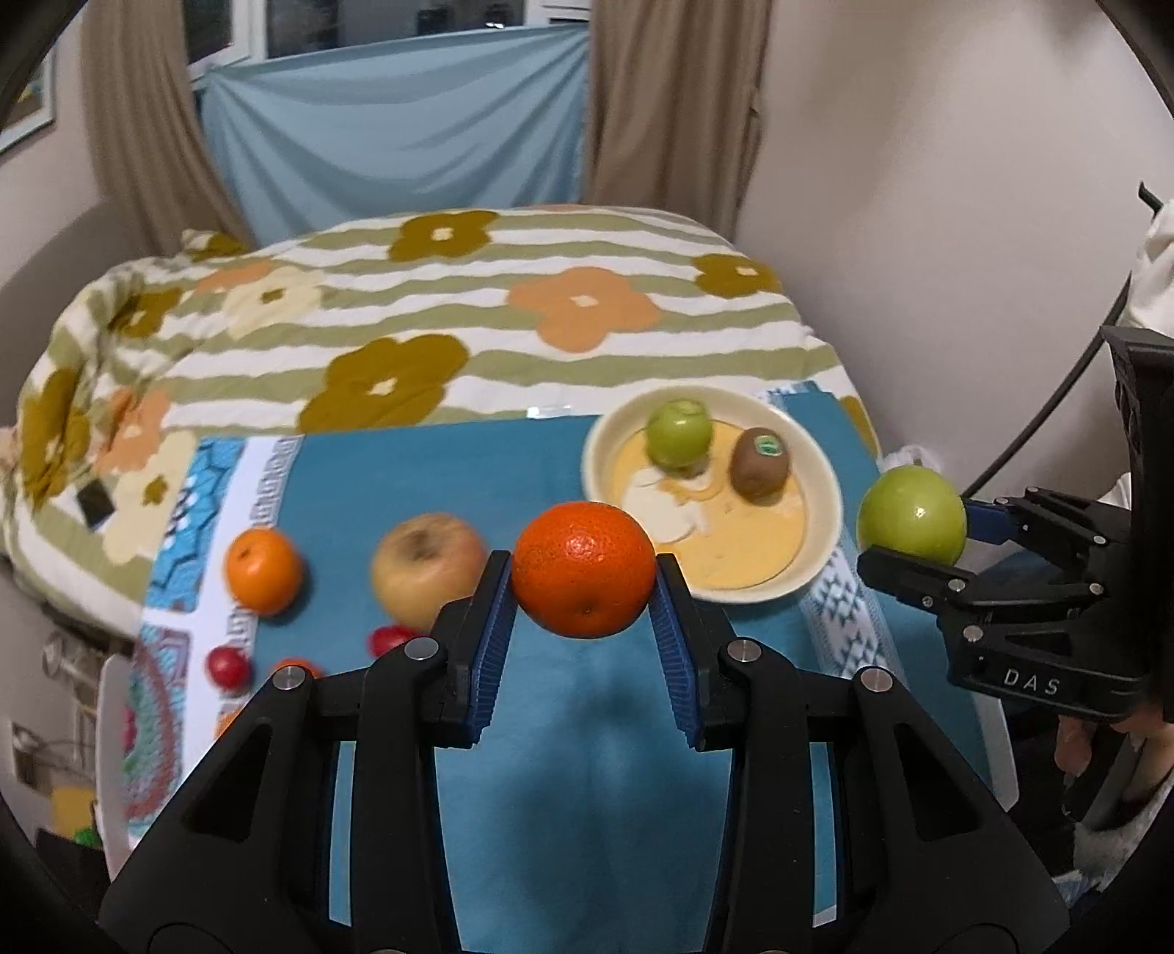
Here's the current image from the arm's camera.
If an ultrasonic sensor beside the lens pinged both, which echo would return last: the apple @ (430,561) or the large orange @ (585,561)? The apple
If a flash went off at the camera, which object would its light reach first, the apple or the large orange @ (585,561)? The large orange
